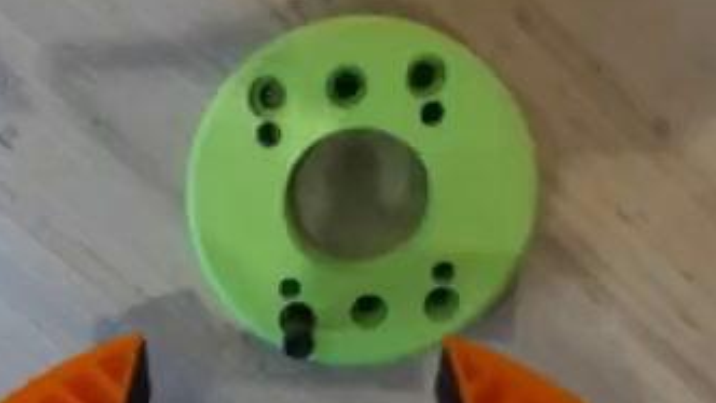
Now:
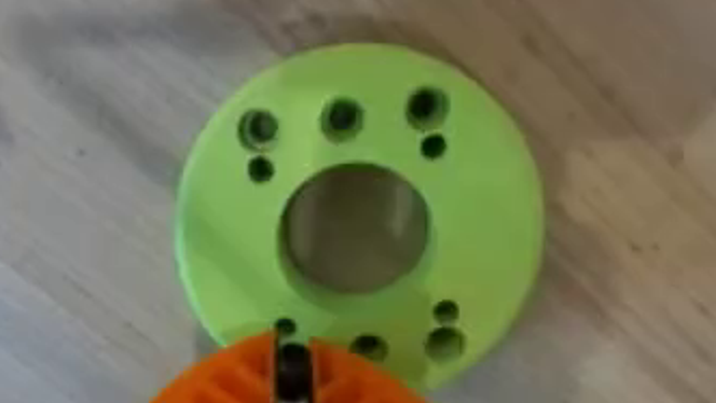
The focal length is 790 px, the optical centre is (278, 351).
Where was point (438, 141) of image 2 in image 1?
[437, 108]
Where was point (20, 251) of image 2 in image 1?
[37, 217]
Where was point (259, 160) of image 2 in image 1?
[267, 125]
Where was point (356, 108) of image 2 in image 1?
[360, 76]
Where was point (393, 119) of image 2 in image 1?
[395, 87]
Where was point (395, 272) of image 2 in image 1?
[397, 234]
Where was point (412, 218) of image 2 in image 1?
[413, 181]
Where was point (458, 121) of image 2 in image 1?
[455, 90]
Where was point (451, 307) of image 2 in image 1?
[448, 268]
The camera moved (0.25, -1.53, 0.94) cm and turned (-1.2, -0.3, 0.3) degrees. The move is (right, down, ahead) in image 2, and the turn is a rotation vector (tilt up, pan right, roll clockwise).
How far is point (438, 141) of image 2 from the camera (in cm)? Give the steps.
Match in image 1: (437, 108)
Lens distortion: small
Without the rotation = (437, 108) rotated by (1.2, 0.3, -0.3) degrees = (441, 89)
Shift in y = 89 - 141 = -52 px
Pixels from centre = 89 - 351 = -262 px
Depth = (focal length * move down - pixels from centre * move ahead) / shift = (790 * (-1.53) - (-262) * 0.94) / (-52) = (-1208.7 - (-246.28)) / (-52) = -962.42 / (-52) = 18.5 cm
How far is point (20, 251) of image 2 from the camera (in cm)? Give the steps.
Match in image 1: (37, 217)
Lens distortion: small
Without the rotation = (37, 217) rotated by (1.2, 0.3, -0.3) degrees = (40, 201)
Shift in y = 201 - 251 = -50 px
Pixels from centre = 201 - 351 = -150 px
Depth = (focal length * move down - pixels from centre * move ahead) / shift = (790 * (-1.53) - (-150) * 0.94) / (-50) = (-1208.7 - (-141)) / (-50) = -1067.7 / (-50) = 21.4 cm
